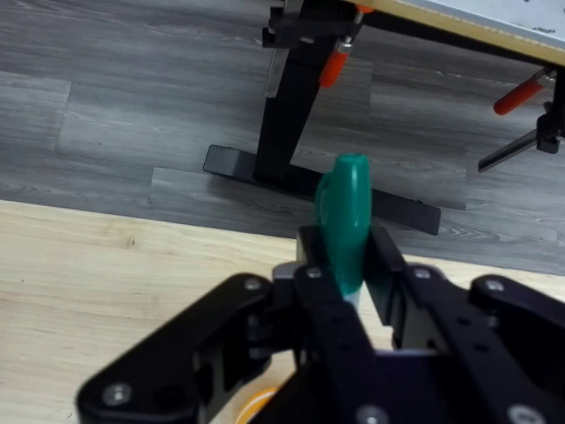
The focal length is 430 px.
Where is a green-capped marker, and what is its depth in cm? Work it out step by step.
Pixel: (342, 195)
Opposite edges: (321, 229), (369, 229)
Size in pixels = 369 - 321 = 48 px
Real size ≈ 1.8 cm
Depth = focal length · real size / size in pixels = 430 · 1.8 / 48 = 16.1 cm
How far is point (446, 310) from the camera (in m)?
0.102
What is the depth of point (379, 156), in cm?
133.0
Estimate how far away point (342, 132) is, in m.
1.337
